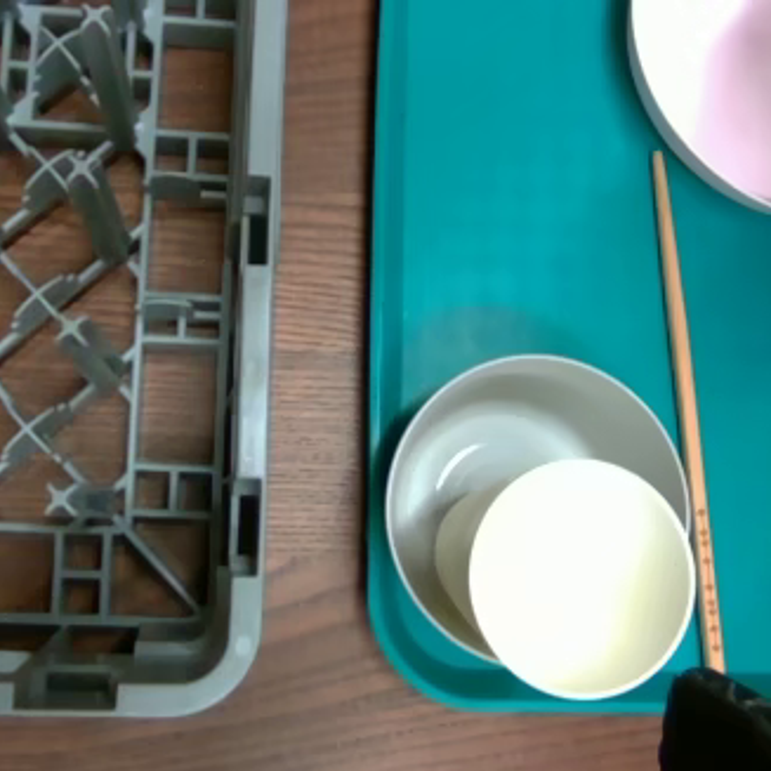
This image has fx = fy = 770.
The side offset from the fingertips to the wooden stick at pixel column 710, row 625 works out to 0.181 m to the right.
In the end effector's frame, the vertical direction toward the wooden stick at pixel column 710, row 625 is down.
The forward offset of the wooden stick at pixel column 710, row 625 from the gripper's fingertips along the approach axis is 0.193 m.
